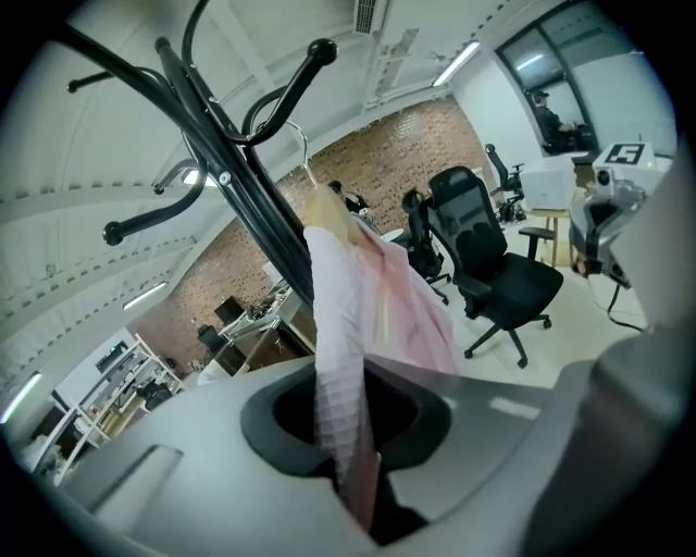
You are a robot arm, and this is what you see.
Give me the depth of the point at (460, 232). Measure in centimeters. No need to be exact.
Somewhere near 85 cm.
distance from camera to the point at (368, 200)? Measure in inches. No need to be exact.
112 in from the camera.
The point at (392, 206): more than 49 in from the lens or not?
Yes.
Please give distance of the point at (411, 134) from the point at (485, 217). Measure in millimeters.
I get 2770 mm.
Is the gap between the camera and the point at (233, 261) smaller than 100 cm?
No.
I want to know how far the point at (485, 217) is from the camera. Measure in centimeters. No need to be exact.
Estimated at 81 cm.
